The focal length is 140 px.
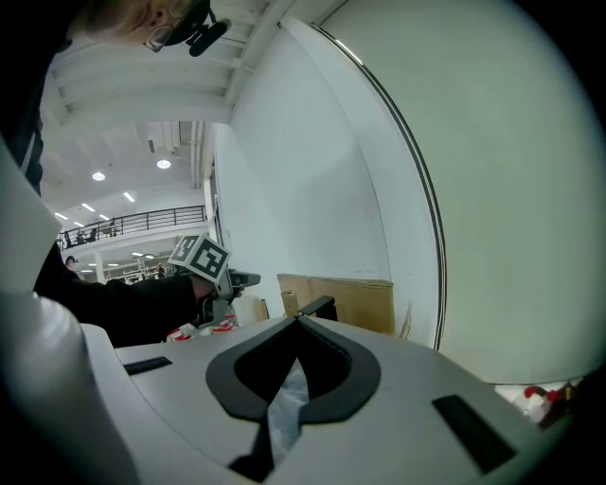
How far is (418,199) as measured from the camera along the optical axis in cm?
23.6

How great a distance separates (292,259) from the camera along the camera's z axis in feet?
2.21

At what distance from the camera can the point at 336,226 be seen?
0.44 meters

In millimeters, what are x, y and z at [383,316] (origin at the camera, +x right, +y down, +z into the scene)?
(204, 184, 310)

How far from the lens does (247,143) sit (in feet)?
3.07

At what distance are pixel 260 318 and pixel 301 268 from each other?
0.80 m

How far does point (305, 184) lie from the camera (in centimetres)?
52.7

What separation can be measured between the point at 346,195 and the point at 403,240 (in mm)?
205

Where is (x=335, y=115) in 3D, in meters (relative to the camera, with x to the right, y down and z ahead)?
(0.109, -0.416, 0.363)

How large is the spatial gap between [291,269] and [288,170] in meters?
0.46

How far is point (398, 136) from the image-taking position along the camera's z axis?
23.4 centimetres

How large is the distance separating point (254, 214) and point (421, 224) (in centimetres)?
95.7

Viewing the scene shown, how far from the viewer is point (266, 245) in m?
0.89

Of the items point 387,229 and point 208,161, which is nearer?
point 387,229

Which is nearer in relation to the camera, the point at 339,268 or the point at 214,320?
the point at 214,320

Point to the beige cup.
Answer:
[292, 302]

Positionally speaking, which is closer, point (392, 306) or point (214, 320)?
point (214, 320)

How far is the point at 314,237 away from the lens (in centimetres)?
52.8
